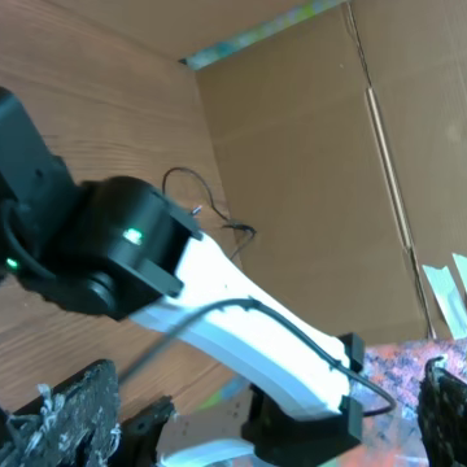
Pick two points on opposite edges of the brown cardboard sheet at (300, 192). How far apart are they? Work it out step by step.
True span ≈ 41.3 cm
Edges: (232, 210), (383, 172)
Span in pixels = √((383 − 232)² + (210 − 172)²) = 156 px
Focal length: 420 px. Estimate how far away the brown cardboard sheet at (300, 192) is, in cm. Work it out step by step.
Distance = focal length × true span / span in pixels = 420 × 41.3 / 156 = 111.2 cm
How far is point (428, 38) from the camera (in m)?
0.926
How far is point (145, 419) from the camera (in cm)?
70.6
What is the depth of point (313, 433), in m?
0.362
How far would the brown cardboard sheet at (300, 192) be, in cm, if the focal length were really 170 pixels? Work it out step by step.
Distance = focal length × true span / span in pixels = 170 × 41.3 / 156 = 45.0 cm
